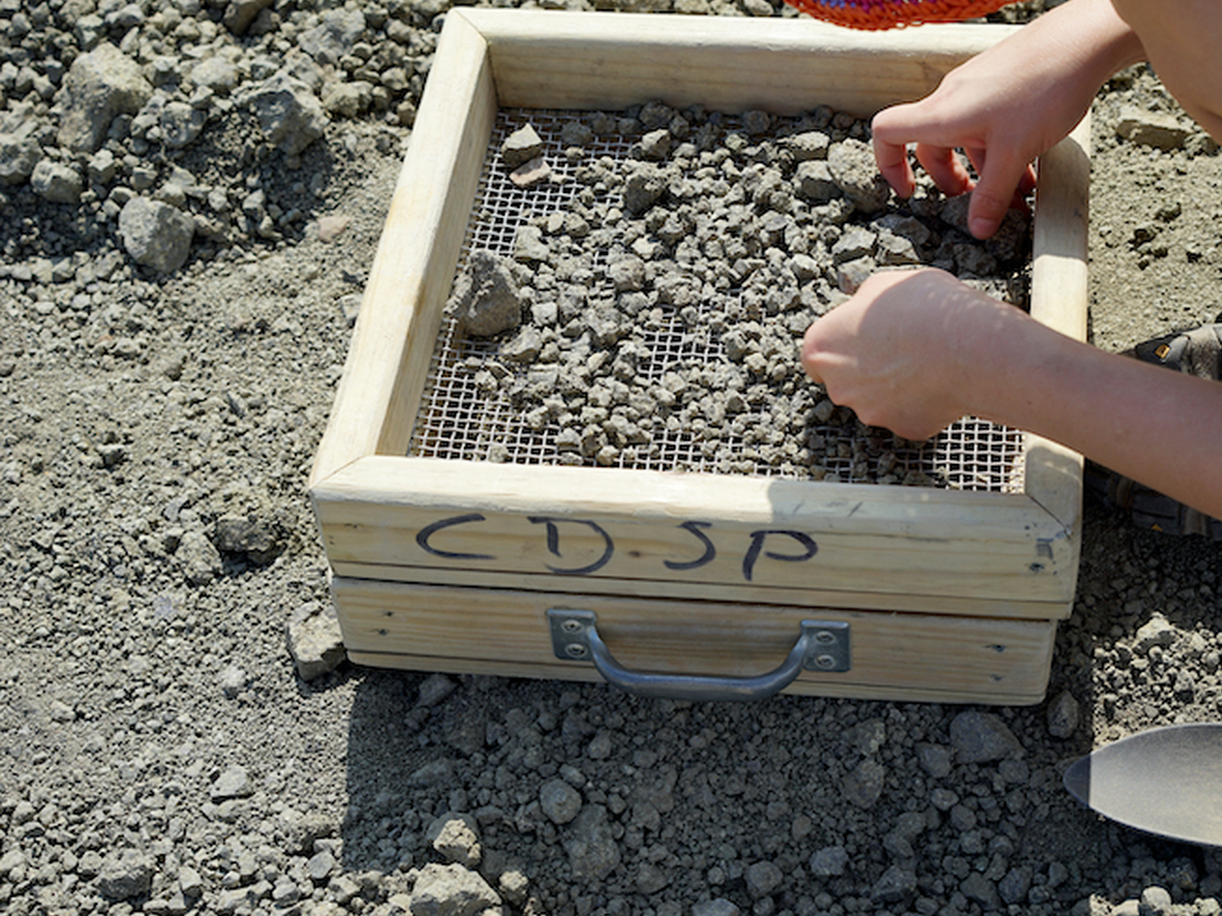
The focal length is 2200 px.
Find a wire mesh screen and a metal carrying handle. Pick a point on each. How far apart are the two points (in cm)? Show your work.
Wire mesh screen: pixel (663, 351), depth ≈ 116.0 cm
Metal carrying handle: pixel (699, 687), depth ≈ 109.4 cm
Offset in the image plane ≈ 17.1 cm
Depth offset = 116.0 - 109.4 = 6.6 cm
Total distance = √(offset in the image plane² + depth offset²) = √(17.1² + 6.6²) = 18.3 cm
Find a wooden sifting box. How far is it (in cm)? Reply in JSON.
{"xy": [676, 528], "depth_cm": 105.2}
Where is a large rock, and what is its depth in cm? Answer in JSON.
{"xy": [98, 96], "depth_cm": 140.6}
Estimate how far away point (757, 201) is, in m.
1.215
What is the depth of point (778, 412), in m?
1.124
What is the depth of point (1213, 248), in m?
1.351
